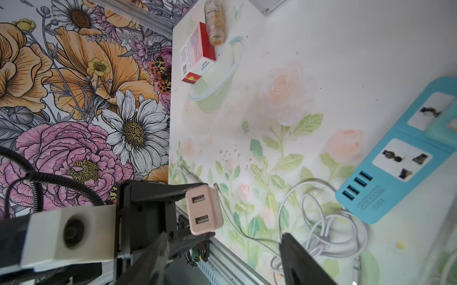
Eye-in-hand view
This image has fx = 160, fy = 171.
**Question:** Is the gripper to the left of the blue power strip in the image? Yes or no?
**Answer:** Yes.

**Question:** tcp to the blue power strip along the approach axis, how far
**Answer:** About 94 millimetres, forward only.

